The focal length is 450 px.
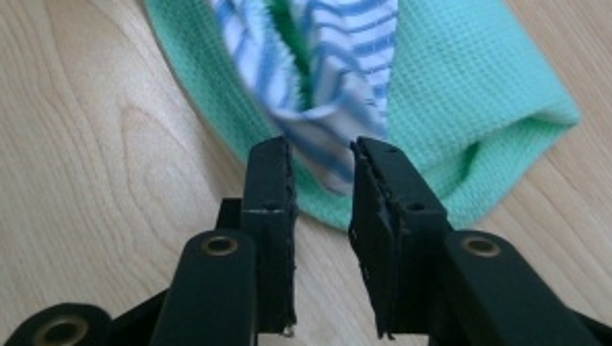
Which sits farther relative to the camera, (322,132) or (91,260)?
(91,260)

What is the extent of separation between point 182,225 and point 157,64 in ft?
0.179

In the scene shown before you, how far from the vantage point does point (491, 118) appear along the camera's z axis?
0.146 m

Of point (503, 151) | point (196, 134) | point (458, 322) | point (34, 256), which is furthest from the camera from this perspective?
point (503, 151)

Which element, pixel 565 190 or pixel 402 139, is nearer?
pixel 402 139

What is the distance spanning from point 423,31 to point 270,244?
105 millimetres

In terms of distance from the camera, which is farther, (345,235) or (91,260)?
(345,235)

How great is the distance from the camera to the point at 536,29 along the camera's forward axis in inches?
7.66

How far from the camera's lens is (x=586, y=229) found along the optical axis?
0.566 feet

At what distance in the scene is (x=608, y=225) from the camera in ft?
0.577

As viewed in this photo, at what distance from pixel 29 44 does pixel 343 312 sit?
12.9cm

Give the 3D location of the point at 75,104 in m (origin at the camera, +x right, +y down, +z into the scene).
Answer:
(-0.072, -0.021, 0.135)

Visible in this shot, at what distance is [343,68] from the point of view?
0.097 metres

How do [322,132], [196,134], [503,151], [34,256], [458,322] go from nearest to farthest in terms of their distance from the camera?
[458,322] → [322,132] → [34,256] → [196,134] → [503,151]

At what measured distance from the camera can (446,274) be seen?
0.070m

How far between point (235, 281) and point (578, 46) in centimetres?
20.0

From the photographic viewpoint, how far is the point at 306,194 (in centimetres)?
13.5

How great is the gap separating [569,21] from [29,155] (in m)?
0.221

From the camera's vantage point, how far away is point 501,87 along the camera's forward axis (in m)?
0.147

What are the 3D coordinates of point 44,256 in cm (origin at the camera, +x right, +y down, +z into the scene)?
(-7.2, 2.3, 12.2)

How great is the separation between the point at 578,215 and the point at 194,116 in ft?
0.477

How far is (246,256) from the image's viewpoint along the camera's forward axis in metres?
0.066

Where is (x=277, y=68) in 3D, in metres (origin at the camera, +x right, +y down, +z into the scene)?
(-0.006, -0.023, 0.098)
